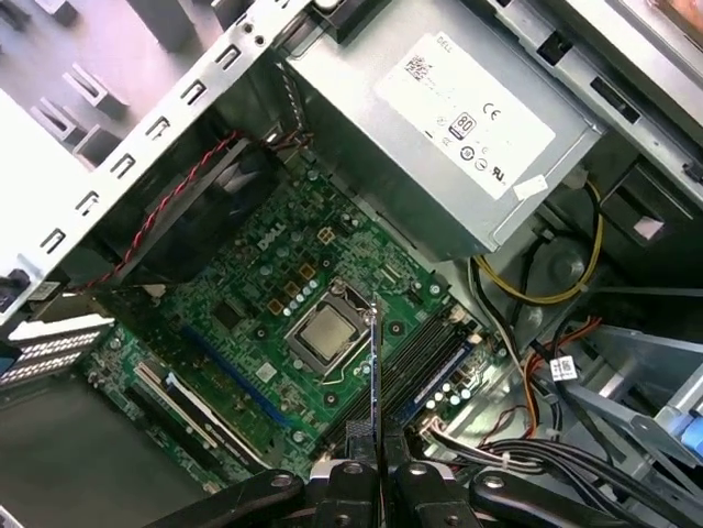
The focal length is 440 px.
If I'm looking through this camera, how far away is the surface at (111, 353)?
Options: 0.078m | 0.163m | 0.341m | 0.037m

0.341m

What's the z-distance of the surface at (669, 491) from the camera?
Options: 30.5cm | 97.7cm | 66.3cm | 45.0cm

30.5cm

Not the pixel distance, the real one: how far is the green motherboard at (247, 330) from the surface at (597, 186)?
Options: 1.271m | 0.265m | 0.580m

0.265m

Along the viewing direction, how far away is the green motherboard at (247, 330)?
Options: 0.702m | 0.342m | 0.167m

0.342m

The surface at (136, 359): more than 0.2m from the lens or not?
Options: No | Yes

Yes

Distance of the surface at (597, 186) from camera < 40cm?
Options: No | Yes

Yes

